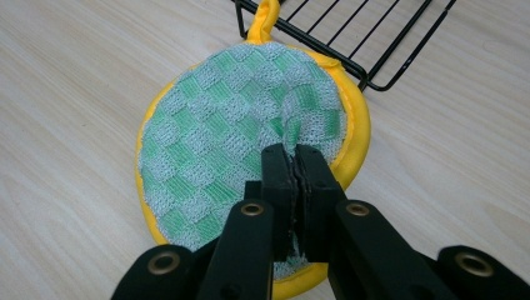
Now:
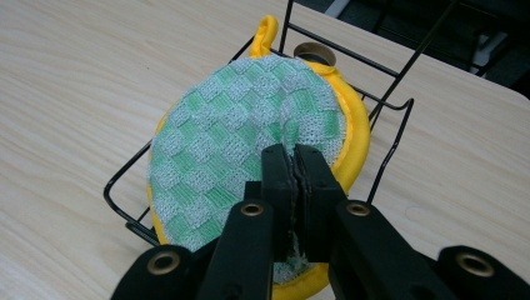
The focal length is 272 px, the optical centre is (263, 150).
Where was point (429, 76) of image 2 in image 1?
out of view
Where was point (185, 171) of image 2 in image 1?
moved
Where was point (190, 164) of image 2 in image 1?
moved
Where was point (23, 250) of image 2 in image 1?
[149, 39]
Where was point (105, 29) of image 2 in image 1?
out of view
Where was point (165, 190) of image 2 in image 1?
moved
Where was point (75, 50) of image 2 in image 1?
out of view
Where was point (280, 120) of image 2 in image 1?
moved
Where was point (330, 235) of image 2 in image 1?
on the gripper
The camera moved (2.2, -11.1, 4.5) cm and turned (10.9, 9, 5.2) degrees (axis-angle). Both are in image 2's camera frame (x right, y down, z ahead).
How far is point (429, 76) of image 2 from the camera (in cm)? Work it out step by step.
In image 1: out of view, so can't triangulate
Depth by eye ~ 32.0 cm
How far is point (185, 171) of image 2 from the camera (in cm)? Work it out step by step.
In image 1: it moved, so can't triangulate
Depth by eye ~ 12.3 cm
